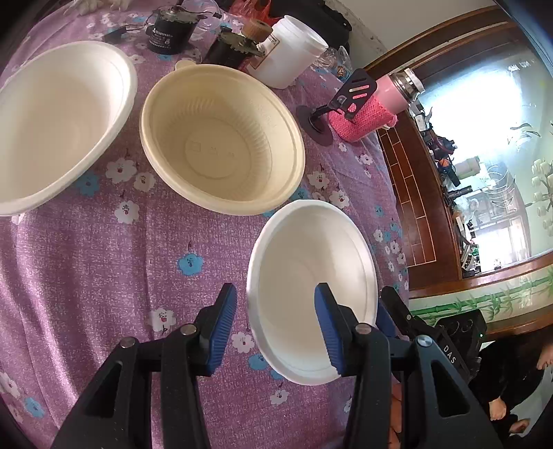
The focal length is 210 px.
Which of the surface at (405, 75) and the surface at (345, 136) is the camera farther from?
the surface at (345, 136)
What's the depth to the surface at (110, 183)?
approximately 123mm
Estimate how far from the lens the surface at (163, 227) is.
approximately 145mm
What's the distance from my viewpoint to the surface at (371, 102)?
approximately 270mm
